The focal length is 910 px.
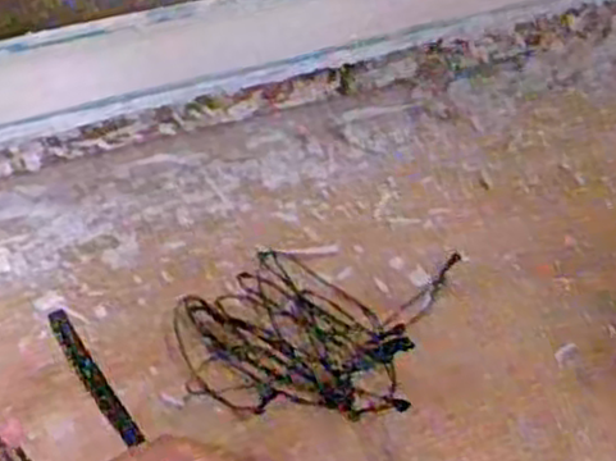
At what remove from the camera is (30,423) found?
52.2 centimetres

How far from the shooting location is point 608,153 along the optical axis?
0.698m

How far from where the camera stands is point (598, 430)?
0.530 meters

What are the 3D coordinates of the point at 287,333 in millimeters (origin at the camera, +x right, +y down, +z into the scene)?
(-13, 64, 564)

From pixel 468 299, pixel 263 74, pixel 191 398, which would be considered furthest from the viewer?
pixel 263 74

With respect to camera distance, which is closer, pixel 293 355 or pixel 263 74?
pixel 293 355

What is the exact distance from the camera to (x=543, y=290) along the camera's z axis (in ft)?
1.995

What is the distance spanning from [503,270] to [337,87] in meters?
0.199

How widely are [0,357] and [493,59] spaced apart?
44.0cm

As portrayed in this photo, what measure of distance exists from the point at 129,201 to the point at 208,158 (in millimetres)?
70

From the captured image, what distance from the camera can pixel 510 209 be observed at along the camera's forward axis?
25.79 inches

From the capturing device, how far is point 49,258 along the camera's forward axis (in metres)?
0.611

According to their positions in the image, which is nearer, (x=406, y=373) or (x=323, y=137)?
(x=406, y=373)

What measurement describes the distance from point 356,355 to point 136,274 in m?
0.157

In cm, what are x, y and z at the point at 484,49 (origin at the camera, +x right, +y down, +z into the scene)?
(14.5, -14.8, 73.7)

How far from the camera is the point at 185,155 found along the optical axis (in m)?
0.686

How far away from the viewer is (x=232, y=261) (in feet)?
1.987

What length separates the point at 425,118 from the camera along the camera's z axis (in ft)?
2.384

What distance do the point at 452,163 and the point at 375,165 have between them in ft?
0.196

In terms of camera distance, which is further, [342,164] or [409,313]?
[342,164]

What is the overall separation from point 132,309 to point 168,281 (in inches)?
1.25

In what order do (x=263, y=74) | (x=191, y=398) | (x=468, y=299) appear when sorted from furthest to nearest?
(x=263, y=74)
(x=468, y=299)
(x=191, y=398)

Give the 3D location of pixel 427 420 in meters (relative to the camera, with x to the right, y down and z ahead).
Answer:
(0.070, 0.112, 0.536)
